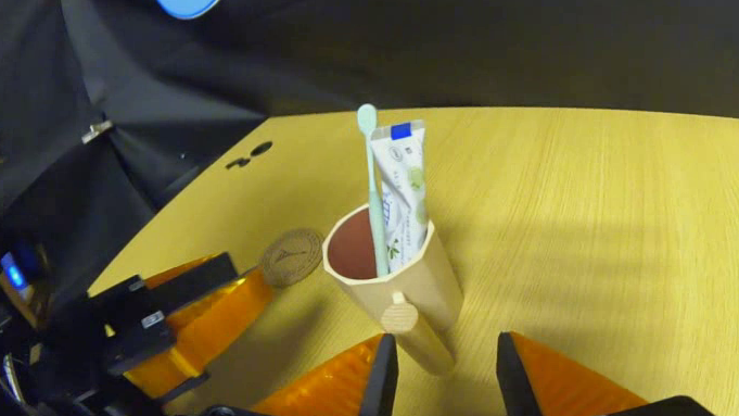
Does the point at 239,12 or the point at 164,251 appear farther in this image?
the point at 164,251

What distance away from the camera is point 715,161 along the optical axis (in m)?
0.229

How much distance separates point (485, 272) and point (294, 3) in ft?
1.597

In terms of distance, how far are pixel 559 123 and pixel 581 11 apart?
172mm

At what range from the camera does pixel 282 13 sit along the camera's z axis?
46.3 centimetres

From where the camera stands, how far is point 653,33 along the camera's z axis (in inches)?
9.43

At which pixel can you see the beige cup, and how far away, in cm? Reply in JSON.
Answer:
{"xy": [386, 288], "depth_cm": 19.8}

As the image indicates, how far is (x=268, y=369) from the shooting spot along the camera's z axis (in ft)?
0.935

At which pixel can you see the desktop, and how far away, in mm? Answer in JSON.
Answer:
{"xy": [665, 257], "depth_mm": 201}

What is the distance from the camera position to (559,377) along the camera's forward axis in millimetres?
94

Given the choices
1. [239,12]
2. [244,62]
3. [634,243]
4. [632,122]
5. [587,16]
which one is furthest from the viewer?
[244,62]

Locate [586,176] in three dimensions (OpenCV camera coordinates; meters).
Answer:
(0.221, -0.034, 0.308)

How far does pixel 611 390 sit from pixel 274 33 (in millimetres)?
639

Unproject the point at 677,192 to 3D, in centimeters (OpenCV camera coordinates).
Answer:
(28.6, -1.0, 23.5)

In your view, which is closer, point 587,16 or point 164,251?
point 587,16

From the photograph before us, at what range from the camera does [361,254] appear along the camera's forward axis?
26.5 cm

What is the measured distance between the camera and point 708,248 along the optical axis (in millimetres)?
182

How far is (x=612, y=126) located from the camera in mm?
345

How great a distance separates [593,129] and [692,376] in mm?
342
